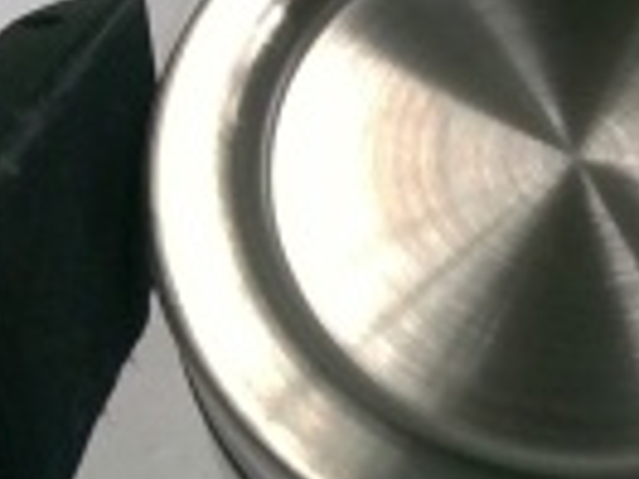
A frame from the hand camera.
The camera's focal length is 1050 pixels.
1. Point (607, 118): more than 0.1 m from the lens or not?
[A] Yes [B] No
[B]
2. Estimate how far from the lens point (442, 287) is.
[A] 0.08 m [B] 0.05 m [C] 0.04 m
[A]
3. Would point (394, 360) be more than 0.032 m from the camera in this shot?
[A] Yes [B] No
[A]
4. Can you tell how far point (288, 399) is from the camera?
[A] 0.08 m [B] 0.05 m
[A]
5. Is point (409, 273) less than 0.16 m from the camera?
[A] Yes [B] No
[A]
